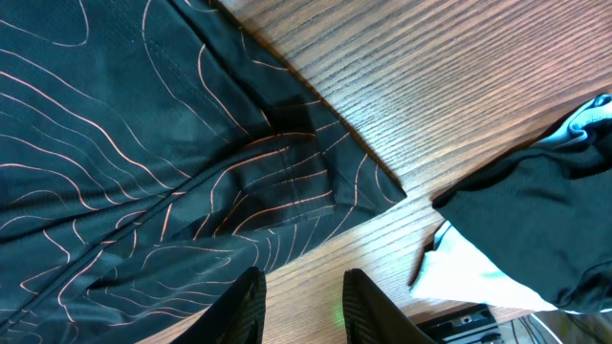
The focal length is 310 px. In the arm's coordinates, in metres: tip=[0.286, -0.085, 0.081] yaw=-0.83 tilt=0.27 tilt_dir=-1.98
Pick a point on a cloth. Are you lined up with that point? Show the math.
Cloth: at (455, 264)
Spot straight below the gripper: (287, 149)
Offset right in the image: about 0.127 m
Offset up in the image: about -0.120 m
Image right, in the arm's axes = (cos(yaw), sin(yaw)) = (cos(-0.83), sin(-0.83)) = (0.675, -0.738)
Image up, in the arm's axes = (-sin(yaw), cos(yaw)) = (0.738, 0.675)
Move = offset right * image right + offset up * image up = 0.127 * (0.675, -0.738) + (-0.120) * (0.738, 0.675) = (-0.003, -0.175) m
Target = tip + move = (0.286, -0.085) + (-0.003, -0.175) = (0.283, -0.260) m
Length of the move = sqrt((-0.003)^2 + (-0.175)^2) = 0.175 m
Lined up (within 0.02 m)? 0.175 >= 0.02, so no
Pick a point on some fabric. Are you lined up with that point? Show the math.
Fabric: at (187, 172)
Spot straight below the gripper: (287, 149)
Offset right in the image: about -0.053 m
Offset up in the image: about -0.018 m
Image right, in the arm's axes = (cos(yaw), sin(yaw)) = (cos(-0.83), sin(-0.83)) = (0.675, -0.738)
Image up, in the arm's axes = (-sin(yaw), cos(yaw)) = (0.738, 0.675)
Move = offset right * image right + offset up * image up = -0.053 * (0.675, -0.738) + (-0.018) * (0.738, 0.675) = (-0.049, 0.027) m
Target = tip + move = (0.286, -0.085) + (-0.049, 0.027) = (0.237, -0.058) m
Length of the move = sqrt((-0.049)^2 + 0.027^2) = 0.056 m
Lined up (within 0.02 m)? 0.056 >= 0.02, so no
